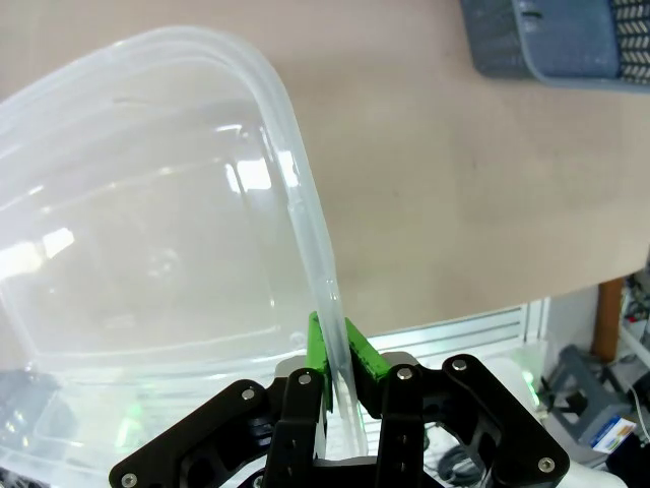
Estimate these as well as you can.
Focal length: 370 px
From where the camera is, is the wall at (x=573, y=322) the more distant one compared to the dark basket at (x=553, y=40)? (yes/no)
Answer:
yes
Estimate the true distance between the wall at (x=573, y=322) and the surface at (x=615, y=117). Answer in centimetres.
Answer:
It's about 154.8 centimetres.
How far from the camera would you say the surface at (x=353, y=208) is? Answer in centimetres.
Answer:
Approximately 36.4 centimetres.
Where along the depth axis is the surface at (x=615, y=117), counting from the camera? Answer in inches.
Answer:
Roughly 12.4 inches from the viewpoint.
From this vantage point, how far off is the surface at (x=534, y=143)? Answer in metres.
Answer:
I'd estimate 0.334 metres.
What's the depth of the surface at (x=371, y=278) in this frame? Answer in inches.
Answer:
About 15.4 inches from the camera.
